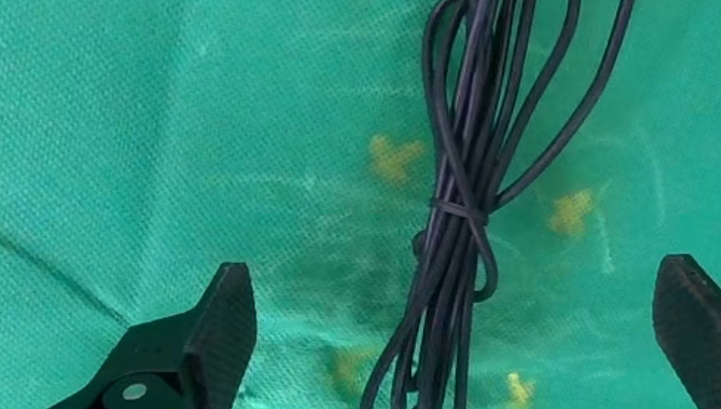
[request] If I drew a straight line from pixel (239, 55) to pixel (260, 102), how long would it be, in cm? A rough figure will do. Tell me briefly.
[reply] Estimated: 1 cm.
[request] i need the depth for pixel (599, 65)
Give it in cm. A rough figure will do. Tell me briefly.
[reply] 17 cm from the camera.
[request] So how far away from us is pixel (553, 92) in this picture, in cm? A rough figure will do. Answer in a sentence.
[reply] That's 17 cm.
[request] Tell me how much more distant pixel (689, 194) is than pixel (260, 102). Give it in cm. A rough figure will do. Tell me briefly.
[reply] Estimated 3 cm.
